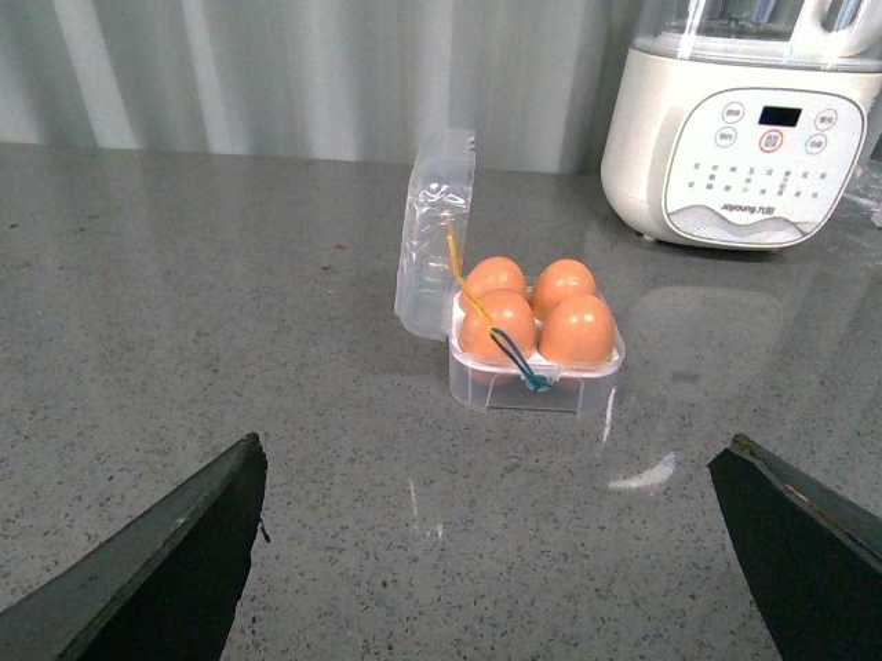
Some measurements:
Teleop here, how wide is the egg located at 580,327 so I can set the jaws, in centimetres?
3.9 centimeters.

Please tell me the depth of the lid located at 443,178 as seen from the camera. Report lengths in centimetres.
26.2 centimeters.

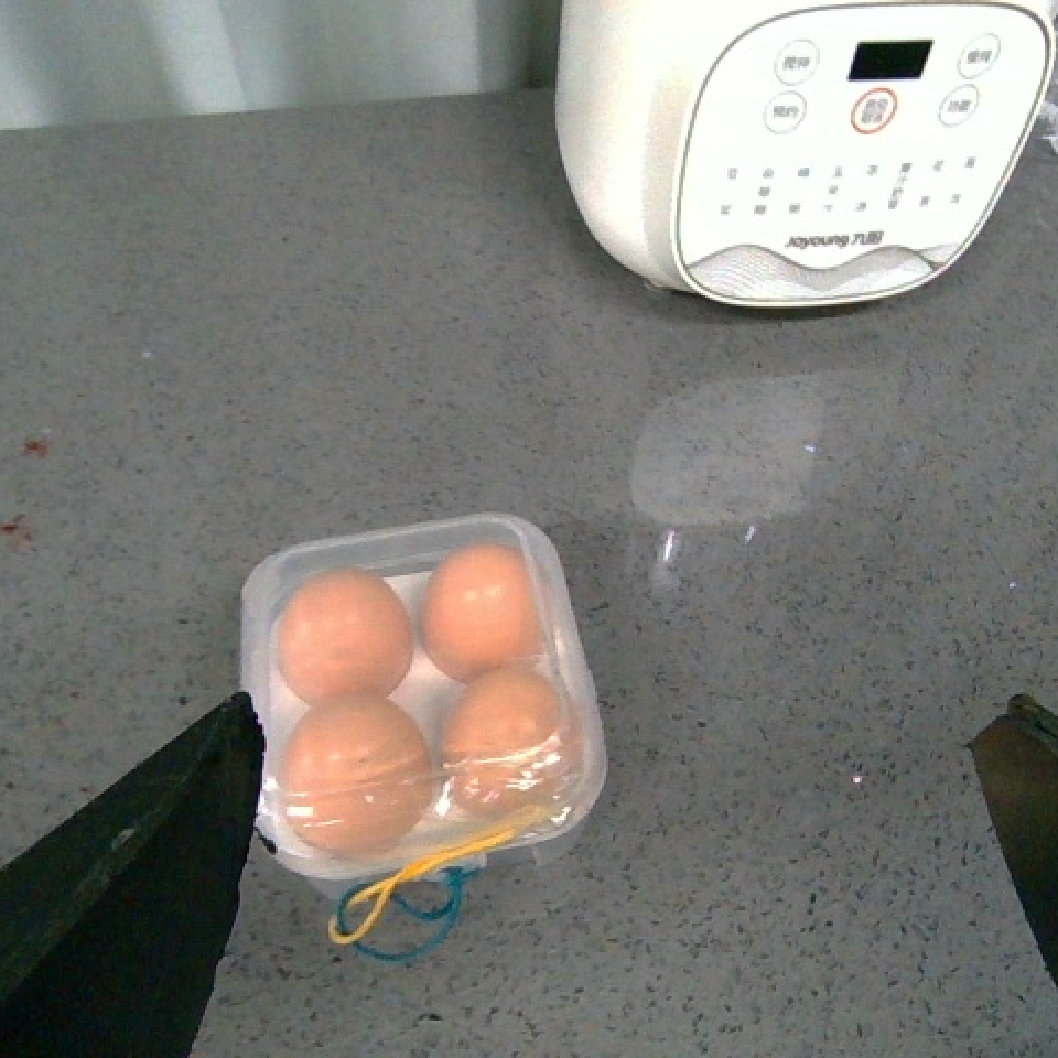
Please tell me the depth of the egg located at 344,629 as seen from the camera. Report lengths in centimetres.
26.0 centimeters.

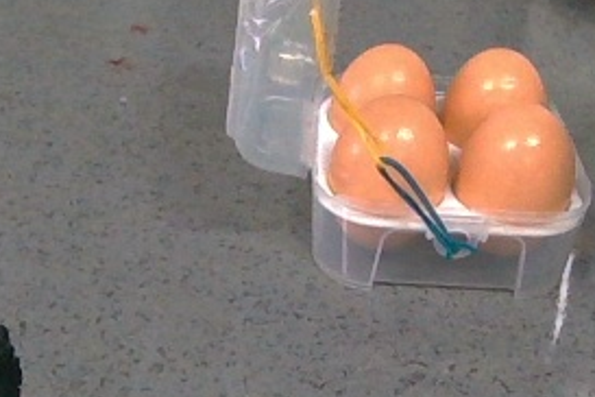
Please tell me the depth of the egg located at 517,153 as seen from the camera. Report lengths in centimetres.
30.1 centimeters.

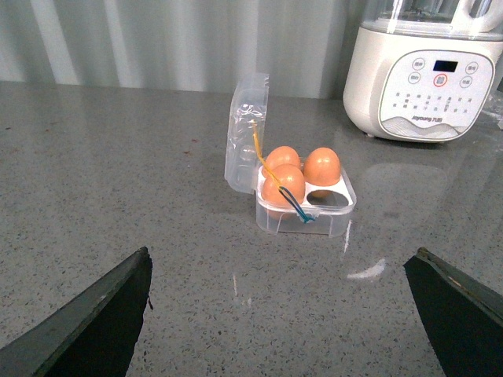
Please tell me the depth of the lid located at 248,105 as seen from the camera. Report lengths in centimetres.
26.0 centimeters.

